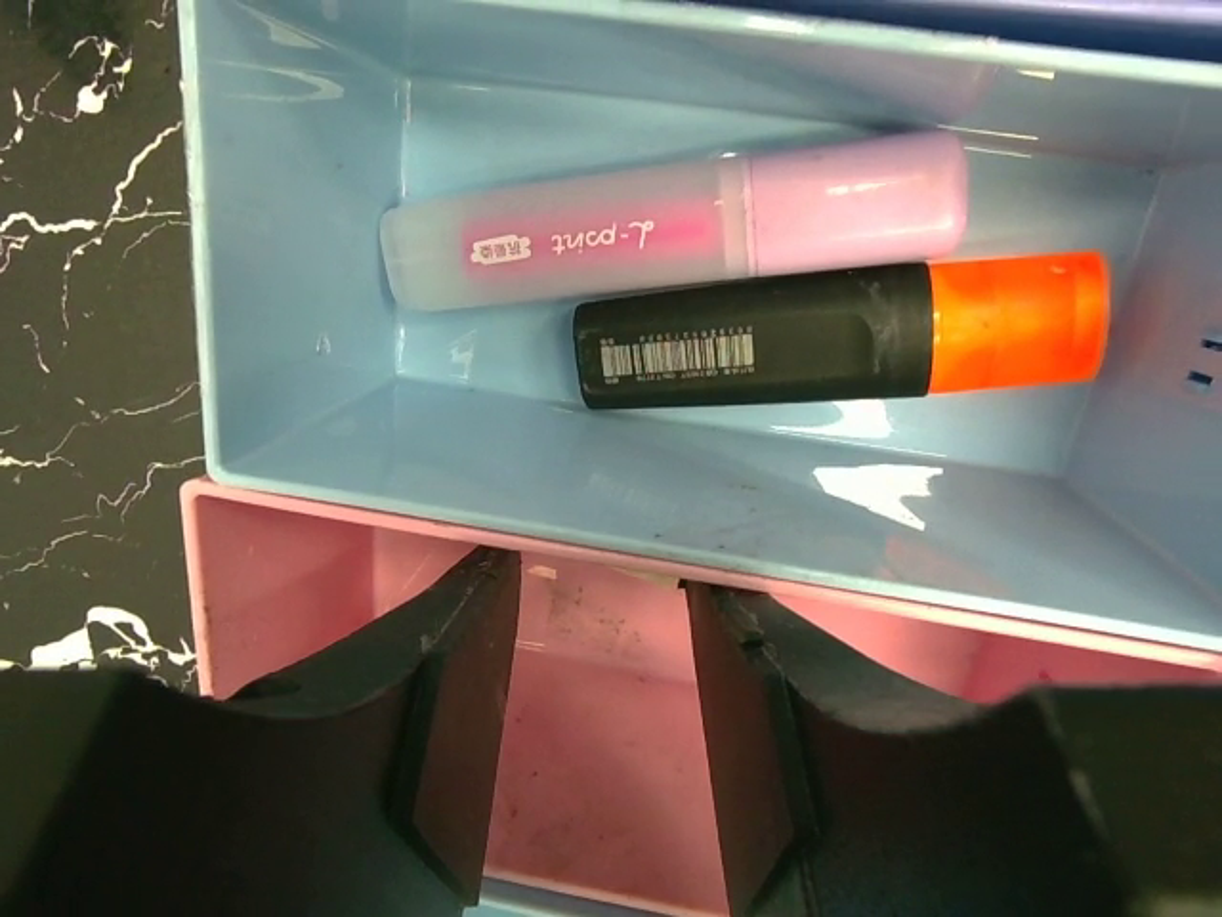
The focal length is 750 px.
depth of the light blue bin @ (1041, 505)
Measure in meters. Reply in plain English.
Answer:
About 0.15 meters.
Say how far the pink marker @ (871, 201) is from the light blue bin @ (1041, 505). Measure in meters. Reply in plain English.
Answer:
roughly 0.07 meters
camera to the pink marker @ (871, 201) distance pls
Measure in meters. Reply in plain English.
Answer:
Roughly 0.14 meters.
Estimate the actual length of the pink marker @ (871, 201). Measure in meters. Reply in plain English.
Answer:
It measures roughly 0.12 meters.
